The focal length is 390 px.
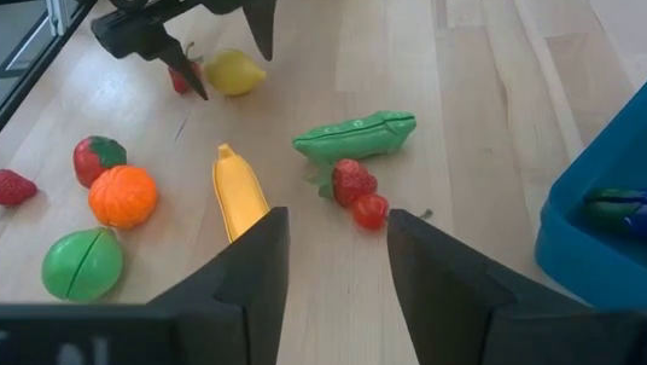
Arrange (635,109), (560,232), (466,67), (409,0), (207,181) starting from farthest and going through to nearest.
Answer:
1. (409,0)
2. (466,67)
3. (207,181)
4. (635,109)
5. (560,232)

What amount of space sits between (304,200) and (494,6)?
28.4 centimetres

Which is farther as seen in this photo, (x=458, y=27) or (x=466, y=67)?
(x=458, y=27)

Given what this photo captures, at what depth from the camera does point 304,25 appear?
0.44m

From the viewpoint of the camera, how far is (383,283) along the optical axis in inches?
10.30

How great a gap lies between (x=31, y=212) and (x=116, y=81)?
0.575 feet

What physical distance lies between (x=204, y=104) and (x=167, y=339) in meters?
0.38

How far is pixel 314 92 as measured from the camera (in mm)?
372

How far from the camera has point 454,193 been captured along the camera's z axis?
0.29 metres

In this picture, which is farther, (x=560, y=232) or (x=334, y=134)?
(x=334, y=134)

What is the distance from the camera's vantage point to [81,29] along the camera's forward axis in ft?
1.71

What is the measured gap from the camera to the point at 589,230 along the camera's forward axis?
25.3 cm

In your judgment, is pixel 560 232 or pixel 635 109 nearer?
pixel 560 232

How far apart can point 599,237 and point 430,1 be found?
0.956 ft

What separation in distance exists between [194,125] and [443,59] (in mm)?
244

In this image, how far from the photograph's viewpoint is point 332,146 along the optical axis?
0.976 feet

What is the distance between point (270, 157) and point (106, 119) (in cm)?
20.1

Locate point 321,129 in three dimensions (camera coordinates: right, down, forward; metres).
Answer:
(-0.002, -0.041, 0.304)

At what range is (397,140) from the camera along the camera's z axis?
0.30m

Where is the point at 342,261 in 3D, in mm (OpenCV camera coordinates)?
(12, 54, 274)

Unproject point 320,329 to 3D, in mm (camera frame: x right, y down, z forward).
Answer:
(-2, 92, 250)

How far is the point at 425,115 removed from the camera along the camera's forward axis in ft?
1.10

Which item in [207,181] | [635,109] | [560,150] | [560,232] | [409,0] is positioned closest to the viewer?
[560,232]
